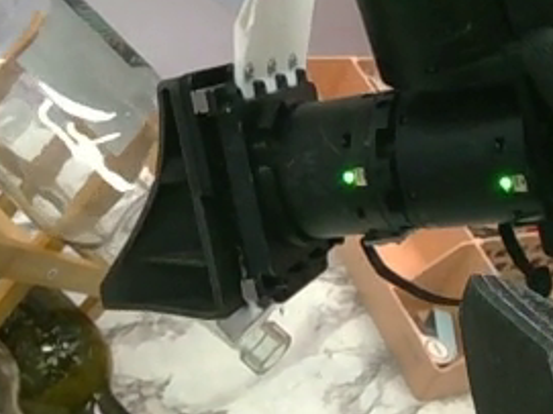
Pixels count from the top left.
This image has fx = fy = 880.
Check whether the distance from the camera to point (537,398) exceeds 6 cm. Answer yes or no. Yes.
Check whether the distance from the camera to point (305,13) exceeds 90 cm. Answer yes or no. No.
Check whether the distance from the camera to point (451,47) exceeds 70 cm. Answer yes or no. No.
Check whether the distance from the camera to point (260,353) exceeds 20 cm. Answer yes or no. Yes.
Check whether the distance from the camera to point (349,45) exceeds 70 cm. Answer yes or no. Yes.
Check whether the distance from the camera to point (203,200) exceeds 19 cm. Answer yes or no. Yes.
